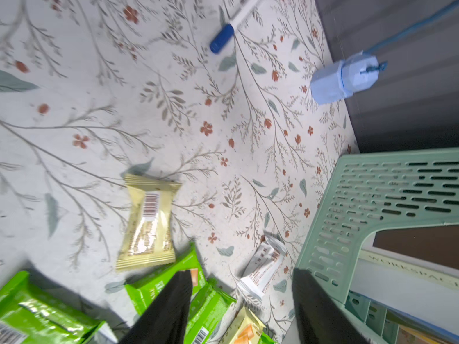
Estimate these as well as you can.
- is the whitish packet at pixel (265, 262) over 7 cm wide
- No.
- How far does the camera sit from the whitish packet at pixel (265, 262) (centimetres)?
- Around 27.6 cm.
